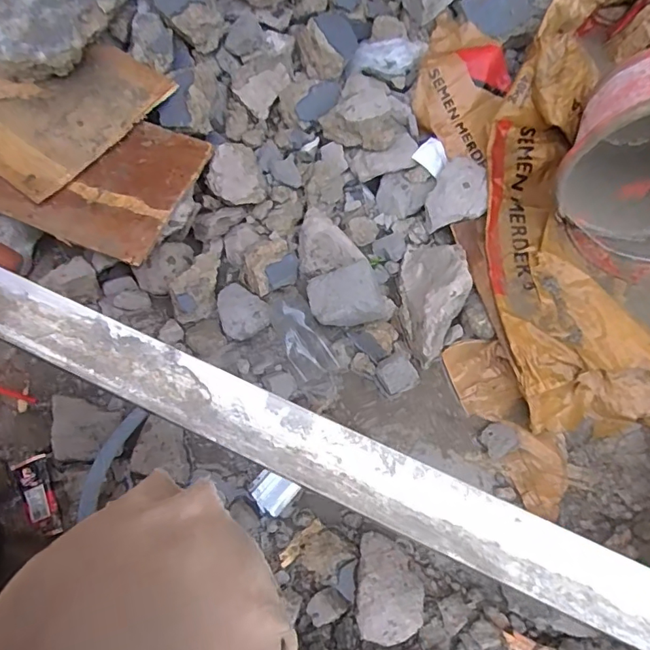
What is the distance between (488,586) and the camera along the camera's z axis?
0.61 metres

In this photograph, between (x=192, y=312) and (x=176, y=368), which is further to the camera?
(x=192, y=312)

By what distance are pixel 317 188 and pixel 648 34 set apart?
24.41 inches

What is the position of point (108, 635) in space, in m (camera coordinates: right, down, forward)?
(-0.090, 0.129, 0.195)

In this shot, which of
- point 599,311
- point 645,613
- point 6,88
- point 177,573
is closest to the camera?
point 177,573

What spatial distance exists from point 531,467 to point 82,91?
907mm

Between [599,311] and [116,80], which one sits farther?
[116,80]

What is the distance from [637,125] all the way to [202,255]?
0.69m

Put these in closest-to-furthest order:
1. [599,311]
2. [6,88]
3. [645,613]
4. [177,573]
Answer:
[177,573] → [645,613] → [599,311] → [6,88]

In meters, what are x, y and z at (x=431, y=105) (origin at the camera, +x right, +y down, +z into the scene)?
(0.179, -0.368, 0.848)

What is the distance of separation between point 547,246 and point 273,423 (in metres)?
0.57

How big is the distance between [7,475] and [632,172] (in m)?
1.06

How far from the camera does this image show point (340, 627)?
0.58 m

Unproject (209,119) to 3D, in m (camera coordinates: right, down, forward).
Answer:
(-0.192, -0.340, 0.821)

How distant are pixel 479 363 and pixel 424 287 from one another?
13.8cm

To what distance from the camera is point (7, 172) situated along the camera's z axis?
74.9cm

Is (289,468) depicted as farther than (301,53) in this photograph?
No

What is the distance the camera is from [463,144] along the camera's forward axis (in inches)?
33.06

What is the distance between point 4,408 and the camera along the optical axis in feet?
2.33

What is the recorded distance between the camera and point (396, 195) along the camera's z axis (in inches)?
32.35

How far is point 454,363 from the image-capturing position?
2.398 ft

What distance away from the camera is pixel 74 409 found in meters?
0.68

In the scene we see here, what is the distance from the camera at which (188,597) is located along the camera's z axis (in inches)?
8.22
